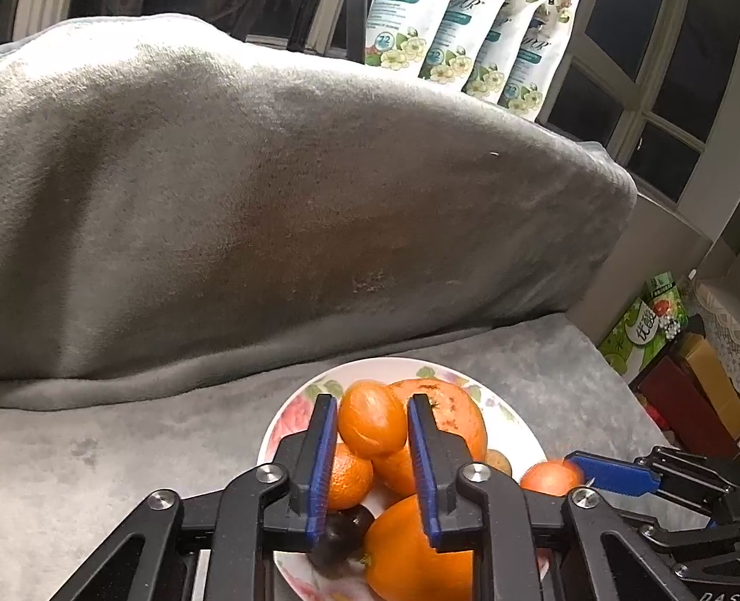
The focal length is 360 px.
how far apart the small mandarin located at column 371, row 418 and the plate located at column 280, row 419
0.092 m
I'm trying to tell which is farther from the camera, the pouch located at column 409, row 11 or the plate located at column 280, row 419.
the pouch
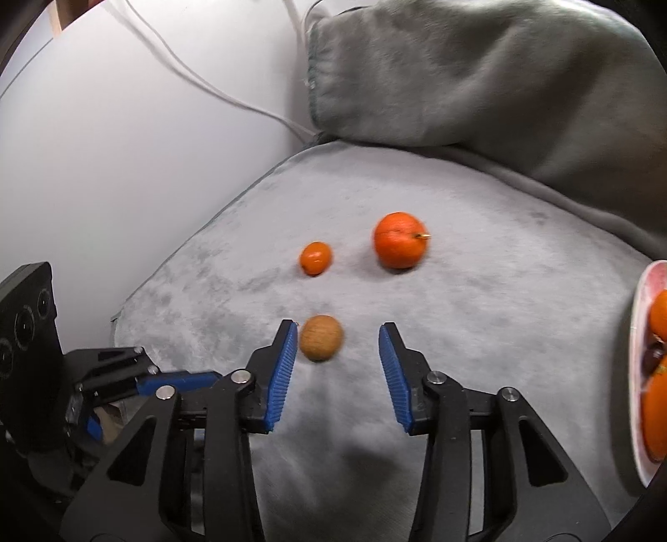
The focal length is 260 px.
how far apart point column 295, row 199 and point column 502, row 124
0.239 m
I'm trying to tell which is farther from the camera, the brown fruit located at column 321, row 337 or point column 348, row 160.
point column 348, row 160
